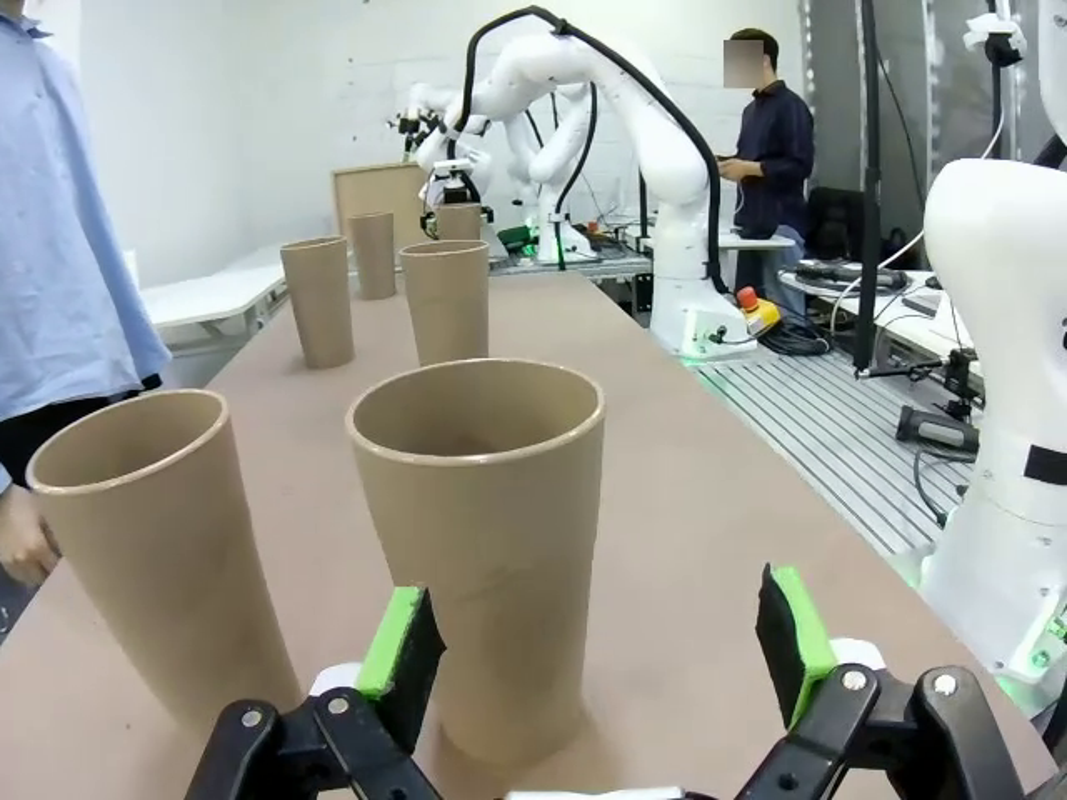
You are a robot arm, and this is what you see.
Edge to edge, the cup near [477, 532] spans 7 cm.
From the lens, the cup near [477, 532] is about 17 cm away.
